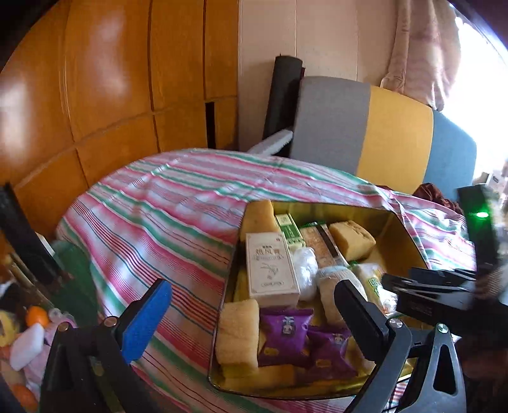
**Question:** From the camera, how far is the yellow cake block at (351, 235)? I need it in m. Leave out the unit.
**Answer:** 0.270

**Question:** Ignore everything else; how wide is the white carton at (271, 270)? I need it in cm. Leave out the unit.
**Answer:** 5.1

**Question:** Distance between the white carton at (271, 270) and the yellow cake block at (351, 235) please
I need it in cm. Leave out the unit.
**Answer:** 14.9

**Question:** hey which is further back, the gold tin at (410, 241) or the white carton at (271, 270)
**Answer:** gold tin

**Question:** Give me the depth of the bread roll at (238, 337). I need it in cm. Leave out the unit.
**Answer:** 14.2

